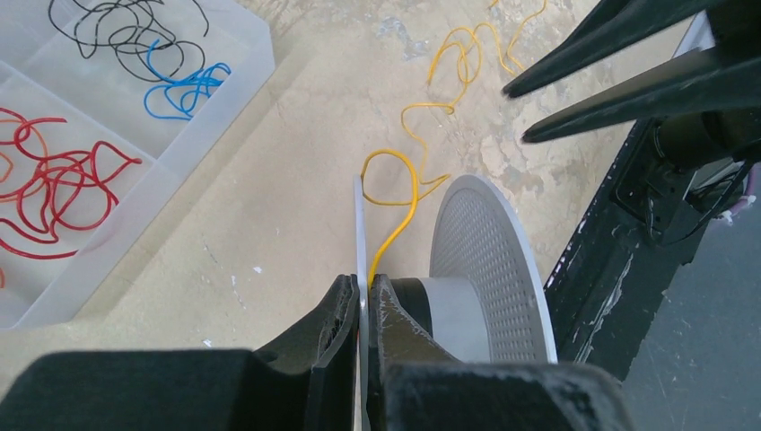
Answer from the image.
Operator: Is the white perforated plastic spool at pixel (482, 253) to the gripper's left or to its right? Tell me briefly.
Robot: Hmm, right.
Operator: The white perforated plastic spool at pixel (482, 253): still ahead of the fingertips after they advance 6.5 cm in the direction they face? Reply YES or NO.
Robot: NO
